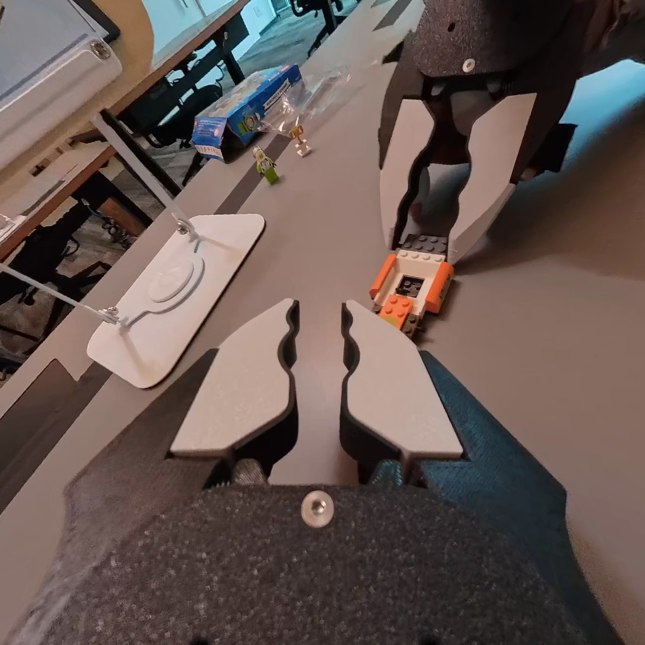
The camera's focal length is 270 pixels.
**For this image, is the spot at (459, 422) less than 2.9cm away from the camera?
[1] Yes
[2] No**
2

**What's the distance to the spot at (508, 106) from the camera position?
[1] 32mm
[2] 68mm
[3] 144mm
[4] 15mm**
3

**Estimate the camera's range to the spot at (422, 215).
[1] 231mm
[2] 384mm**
1

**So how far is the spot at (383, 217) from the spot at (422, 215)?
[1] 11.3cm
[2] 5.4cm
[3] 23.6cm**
2

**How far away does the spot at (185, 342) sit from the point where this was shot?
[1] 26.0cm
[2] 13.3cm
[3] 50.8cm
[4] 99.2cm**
1

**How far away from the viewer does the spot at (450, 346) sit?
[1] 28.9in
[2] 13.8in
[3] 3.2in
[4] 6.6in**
4

